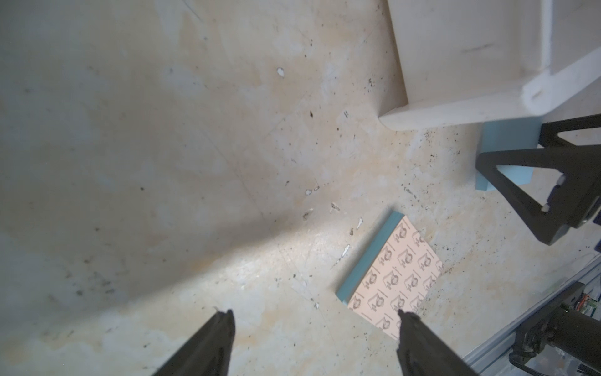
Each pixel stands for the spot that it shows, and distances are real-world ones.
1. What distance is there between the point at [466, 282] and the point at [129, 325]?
About 0.291 meters
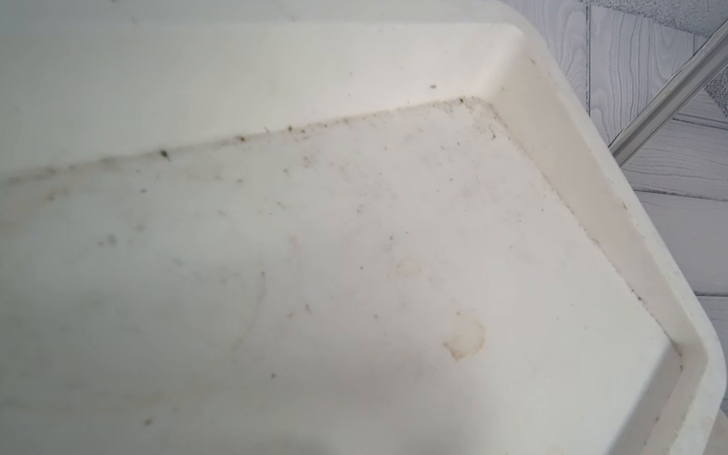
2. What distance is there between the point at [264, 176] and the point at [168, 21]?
About 0.043 meters
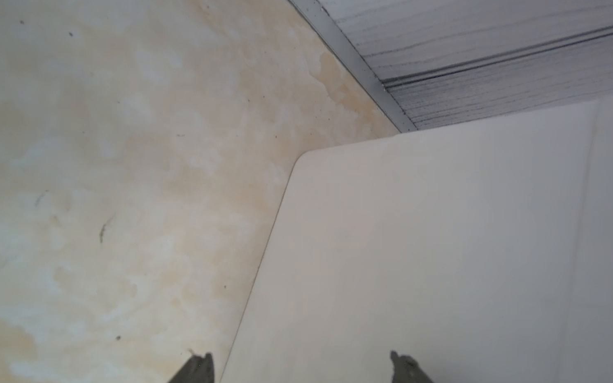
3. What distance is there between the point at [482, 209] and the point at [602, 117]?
About 0.046 meters
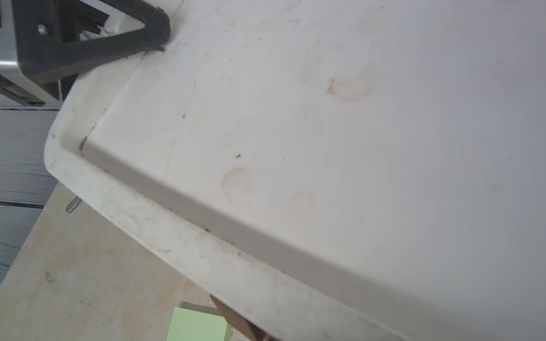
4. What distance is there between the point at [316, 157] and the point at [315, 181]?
About 0.009 meters
